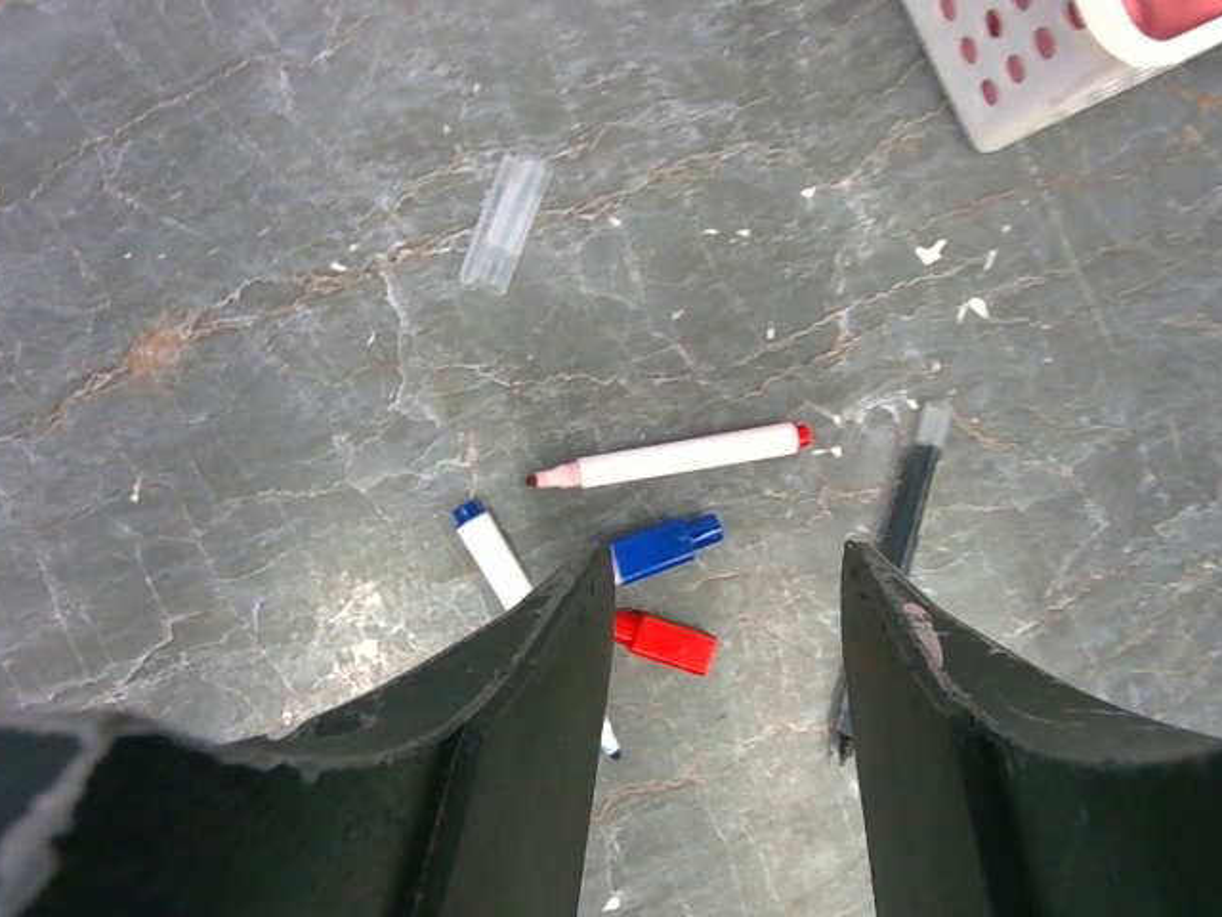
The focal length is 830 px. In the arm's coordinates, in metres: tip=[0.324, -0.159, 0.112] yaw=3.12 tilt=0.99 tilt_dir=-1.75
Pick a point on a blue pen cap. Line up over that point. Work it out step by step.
Blue pen cap: at (659, 549)
Spot straight below the gripper: (652, 552)
Gap right in the picture ≈ 0.003 m
Gap up in the picture ≈ 0.001 m
Picture right, in the arm's axes = (cos(yaw), sin(yaw)) = (cos(3.12), sin(3.12)) = (-1.000, 0.022)
Picture up, in the arm's axes = (-sin(yaw), cos(yaw)) = (-0.022, -1.000)
Move = gap right · picture right + gap up · picture up = 0.003 · (-1.000, 0.022) + 0.001 · (-0.022, -1.000) = (-0.003, -0.001) m
New position = tip + move = (0.324, -0.159) + (-0.003, -0.001) = (0.321, -0.160) m
Length of the move = √((-0.003)² + (-0.001)²) = 0.003 m
Lined up already (within 0.02 m)? 0.003 < 0.02, so yes
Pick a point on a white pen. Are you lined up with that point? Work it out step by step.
White pen: at (772, 440)
Spot straight below the gripper: (652, 552)
Gap right in the picture ≈ 0.037 m
Gap up in the picture ≈ 0.034 m
Picture right, in the arm's axes = (cos(yaw), sin(yaw)) = (cos(3.12), sin(3.12)) = (-1.000, 0.022)
Picture up, in the arm's axes = (-sin(yaw), cos(yaw)) = (-0.022, -1.000)
Move = gap right · picture right + gap up · picture up = 0.037 · (-1.000, 0.022) + 0.034 · (-0.022, -1.000) = (-0.038, -0.033) m
New position = tip + move = (0.324, -0.159) + (-0.038, -0.033) = (0.286, -0.192) m
Length of the move = √((-0.038)² + (-0.033)²) = 0.050 m
Lined up (within 0.02 m)? 0.050 ≥ 0.02, so no
